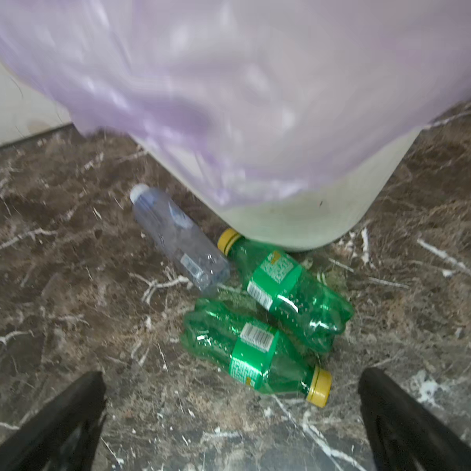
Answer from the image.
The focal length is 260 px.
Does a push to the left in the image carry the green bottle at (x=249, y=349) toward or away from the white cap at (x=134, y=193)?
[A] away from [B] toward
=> B
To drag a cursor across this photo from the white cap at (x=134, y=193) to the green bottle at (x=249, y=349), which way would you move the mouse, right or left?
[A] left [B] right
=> B
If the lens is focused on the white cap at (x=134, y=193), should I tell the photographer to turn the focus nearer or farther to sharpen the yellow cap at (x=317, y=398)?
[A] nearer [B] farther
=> A
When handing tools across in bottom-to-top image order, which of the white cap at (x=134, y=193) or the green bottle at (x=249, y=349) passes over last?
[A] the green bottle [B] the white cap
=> B
